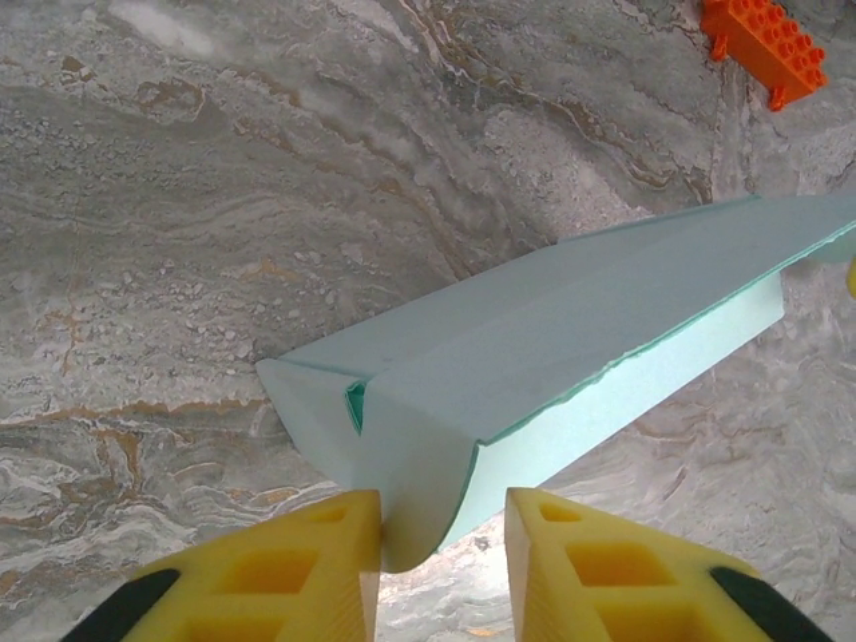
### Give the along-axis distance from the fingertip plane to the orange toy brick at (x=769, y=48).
30.6cm

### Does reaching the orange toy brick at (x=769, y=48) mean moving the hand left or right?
right

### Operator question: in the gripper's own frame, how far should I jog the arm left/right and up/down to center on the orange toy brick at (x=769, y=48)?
right 20.8cm, up 8.6cm

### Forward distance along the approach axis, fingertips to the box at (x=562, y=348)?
2.2cm

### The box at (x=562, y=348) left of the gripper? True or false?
false

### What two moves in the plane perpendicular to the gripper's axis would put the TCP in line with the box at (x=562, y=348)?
right 2.3cm, up 2.3cm

